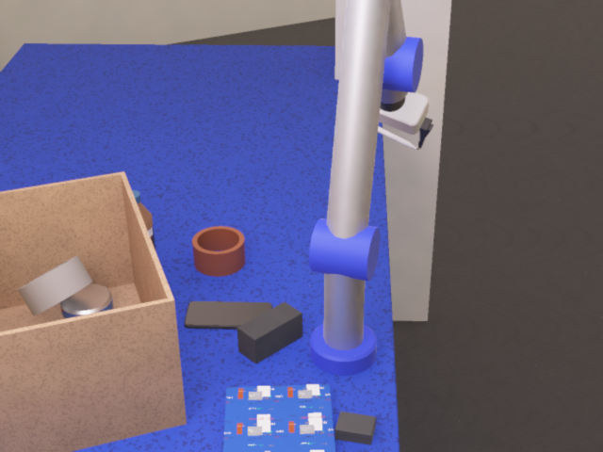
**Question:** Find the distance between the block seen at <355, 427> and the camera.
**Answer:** 4.3 ft

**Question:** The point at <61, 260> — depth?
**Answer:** 5.2 ft

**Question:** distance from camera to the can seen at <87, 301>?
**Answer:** 5.1 ft

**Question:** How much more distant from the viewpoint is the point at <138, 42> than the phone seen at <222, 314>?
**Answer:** 10.4 ft

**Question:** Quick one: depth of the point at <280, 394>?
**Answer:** 4.6 ft

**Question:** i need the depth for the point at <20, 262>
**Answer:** 5.1 ft

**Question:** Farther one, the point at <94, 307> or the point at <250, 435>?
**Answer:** The point at <94, 307>

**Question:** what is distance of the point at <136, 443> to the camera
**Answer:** 4.4 ft

